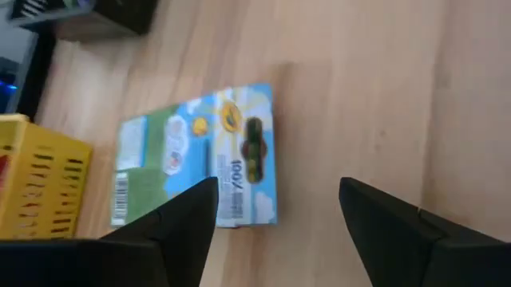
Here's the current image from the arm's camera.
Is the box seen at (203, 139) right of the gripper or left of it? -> With the gripper as reference, the box seen at (203, 139) sits to the left.
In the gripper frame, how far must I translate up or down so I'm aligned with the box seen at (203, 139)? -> Viewed through the wrist-mounted camera, the box seen at (203, 139) is displaced vertically from the gripper's boresight by 12 millimeters up.
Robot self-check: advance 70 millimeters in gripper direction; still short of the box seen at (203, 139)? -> Nope
